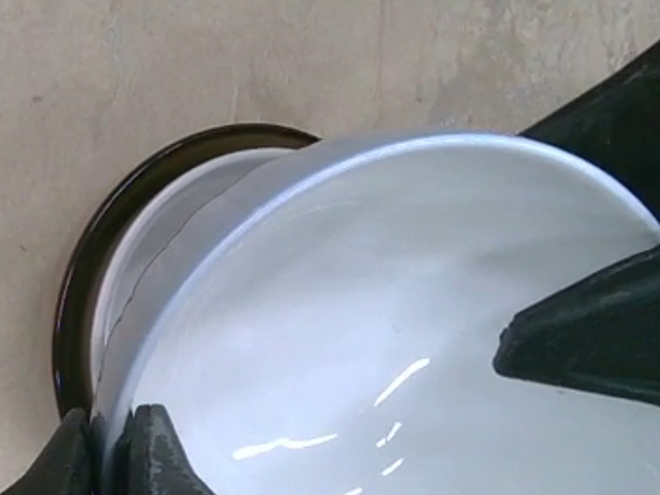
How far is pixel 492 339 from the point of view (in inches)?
7.32

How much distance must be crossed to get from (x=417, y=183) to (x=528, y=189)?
0.020m

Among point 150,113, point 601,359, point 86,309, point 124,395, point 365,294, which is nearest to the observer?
point 124,395

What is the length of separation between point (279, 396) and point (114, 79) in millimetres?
153

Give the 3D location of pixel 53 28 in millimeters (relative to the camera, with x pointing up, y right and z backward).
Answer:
(76, -95, -267)

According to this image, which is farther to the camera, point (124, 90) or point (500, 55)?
point (500, 55)

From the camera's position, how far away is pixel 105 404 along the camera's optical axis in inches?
5.12

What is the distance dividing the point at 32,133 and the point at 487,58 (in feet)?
0.702

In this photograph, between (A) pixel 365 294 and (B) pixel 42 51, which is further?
(B) pixel 42 51

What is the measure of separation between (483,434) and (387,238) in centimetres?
5.1

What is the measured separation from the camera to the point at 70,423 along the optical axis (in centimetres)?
12.6

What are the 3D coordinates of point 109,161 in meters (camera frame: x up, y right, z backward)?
(0.031, -0.078, -0.277)

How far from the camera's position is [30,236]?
0.853 ft

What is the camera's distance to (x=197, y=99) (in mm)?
299

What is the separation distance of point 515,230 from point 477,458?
53mm

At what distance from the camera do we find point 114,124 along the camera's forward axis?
0.279m

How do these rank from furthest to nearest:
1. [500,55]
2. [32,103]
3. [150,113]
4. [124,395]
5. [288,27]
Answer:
[500,55], [288,27], [150,113], [32,103], [124,395]

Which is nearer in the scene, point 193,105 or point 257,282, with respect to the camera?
point 257,282

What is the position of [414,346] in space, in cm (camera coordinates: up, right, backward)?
(-2.2, 1.8, -18.5)

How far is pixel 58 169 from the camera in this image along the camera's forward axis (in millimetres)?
267

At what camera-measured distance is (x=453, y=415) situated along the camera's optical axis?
18.8 cm

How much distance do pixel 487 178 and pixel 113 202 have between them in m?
0.101

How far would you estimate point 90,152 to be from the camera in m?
0.274
